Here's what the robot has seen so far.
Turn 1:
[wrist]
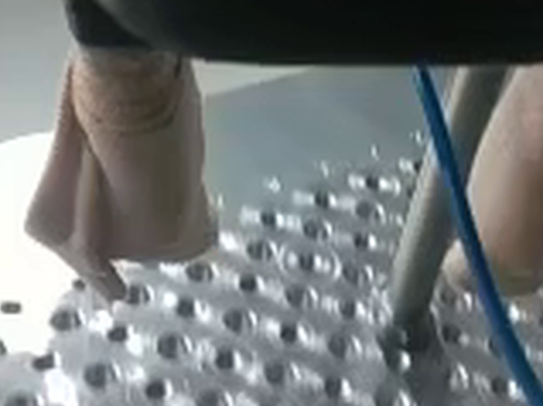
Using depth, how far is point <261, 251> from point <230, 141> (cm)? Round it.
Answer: 5
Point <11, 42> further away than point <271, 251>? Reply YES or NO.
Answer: YES
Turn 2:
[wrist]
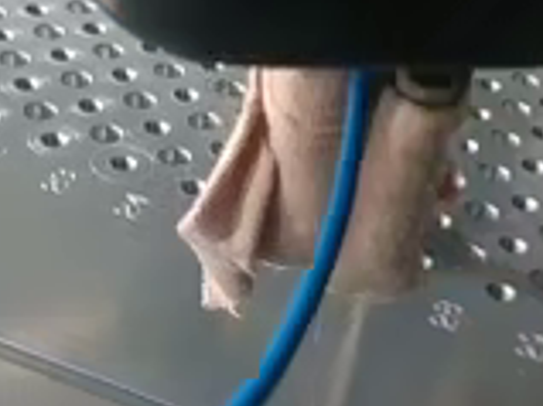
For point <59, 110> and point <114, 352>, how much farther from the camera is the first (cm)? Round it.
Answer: 7
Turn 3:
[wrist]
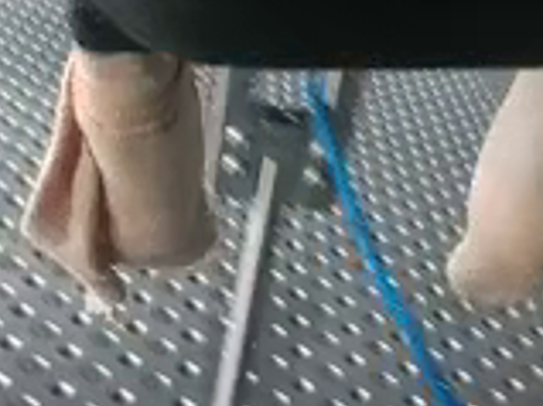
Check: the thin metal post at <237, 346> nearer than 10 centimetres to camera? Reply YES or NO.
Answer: NO
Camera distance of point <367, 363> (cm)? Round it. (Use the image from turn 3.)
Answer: 38
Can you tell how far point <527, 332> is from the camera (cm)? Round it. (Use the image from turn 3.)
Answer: 42
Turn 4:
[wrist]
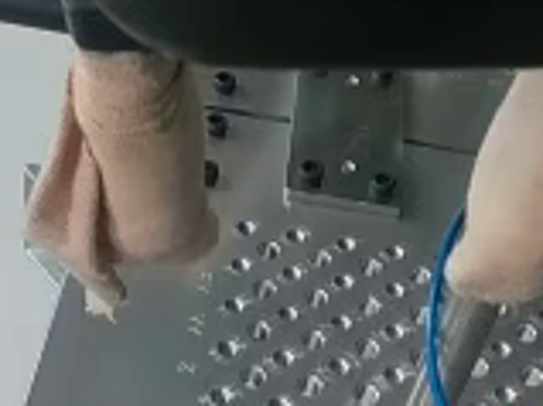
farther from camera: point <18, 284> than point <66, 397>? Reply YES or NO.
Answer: YES
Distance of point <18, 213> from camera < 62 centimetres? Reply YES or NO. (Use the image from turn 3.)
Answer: YES
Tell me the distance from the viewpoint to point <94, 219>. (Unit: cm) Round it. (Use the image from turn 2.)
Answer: 25
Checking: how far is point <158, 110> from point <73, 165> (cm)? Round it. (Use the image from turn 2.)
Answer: 4
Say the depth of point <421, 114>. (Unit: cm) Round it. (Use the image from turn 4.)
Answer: 48
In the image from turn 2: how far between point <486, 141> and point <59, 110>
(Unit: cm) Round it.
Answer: 12
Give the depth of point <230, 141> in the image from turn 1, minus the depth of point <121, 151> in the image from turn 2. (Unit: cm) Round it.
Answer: 6
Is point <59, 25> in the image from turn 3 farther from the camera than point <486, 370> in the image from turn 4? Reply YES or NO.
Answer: YES
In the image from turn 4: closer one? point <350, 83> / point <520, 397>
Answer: point <520, 397>
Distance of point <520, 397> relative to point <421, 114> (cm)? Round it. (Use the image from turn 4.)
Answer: 15
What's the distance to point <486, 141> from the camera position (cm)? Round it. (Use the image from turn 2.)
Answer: 30
